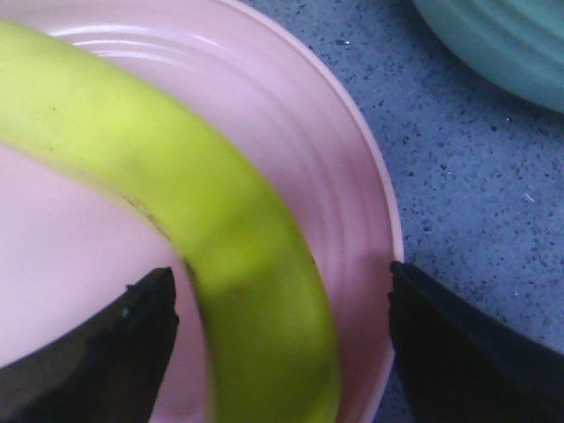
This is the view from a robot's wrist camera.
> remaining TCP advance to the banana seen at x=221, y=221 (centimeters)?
around 1.0 centimetres
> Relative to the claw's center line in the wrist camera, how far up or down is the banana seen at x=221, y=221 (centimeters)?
up 2.3 centimetres
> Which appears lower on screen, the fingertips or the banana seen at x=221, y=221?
the fingertips
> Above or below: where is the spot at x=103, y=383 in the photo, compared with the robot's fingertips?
below
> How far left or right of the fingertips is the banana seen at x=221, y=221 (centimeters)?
left 1.6 centimetres
